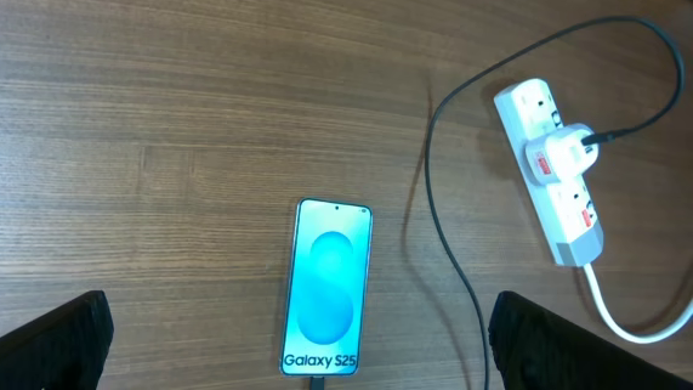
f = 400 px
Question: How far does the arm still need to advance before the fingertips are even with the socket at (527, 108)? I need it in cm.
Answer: ~32.9 cm

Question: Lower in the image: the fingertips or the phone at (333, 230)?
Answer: The fingertips

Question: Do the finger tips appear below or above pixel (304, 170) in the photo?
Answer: Below

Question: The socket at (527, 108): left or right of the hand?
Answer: Right

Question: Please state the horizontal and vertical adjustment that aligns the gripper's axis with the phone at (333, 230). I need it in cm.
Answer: Right: 2.4 cm, down: 12.3 cm

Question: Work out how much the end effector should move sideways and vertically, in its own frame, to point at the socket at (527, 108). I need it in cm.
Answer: Right: 23.3 cm, down: 4.9 cm

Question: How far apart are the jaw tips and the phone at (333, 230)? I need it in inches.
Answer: ~9.8 in

